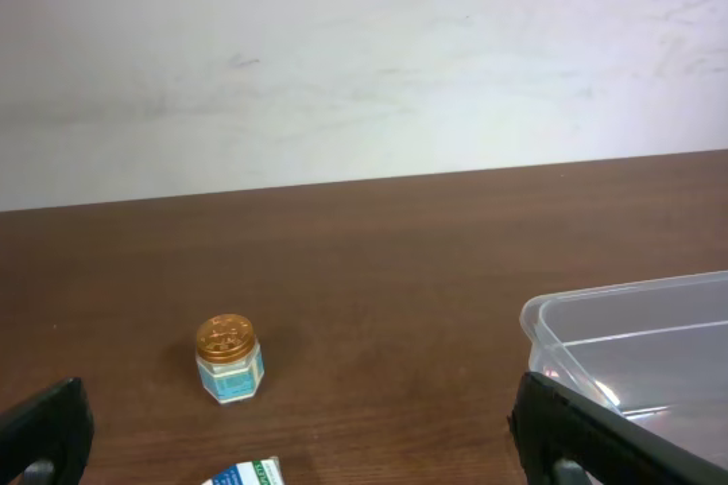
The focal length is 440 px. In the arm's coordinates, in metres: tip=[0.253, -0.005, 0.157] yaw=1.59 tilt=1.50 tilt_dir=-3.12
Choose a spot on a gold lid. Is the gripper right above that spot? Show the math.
Gold lid: at (229, 356)
Spot straight below the gripper: below the image
Gap right in the image ≈ -0.056 m
Gap up in the image ≈ 0.140 m
Image right, in the arm's axes = (cos(yaw), sin(yaw)) = (cos(1.59), sin(1.59)) = (-0.019, 1.000)
Image up, in the arm's axes = (-sin(yaw), cos(yaw)) = (-1.000, -0.019)
Move = gap right × image right + gap up × image up = -0.056 × (-0.019, 1.000) + 0.140 × (-1.000, -0.019) = (-0.139, -0.059) m
New position = tip + move = (0.253, -0.005) + (-0.139, -0.059) = (0.114, -0.064) m
Distance to move = √((-0.139)² + (-0.059)²) = 0.151 m
Lined up (within 0.02 m)? 0.151 ≥ 0.02, so no
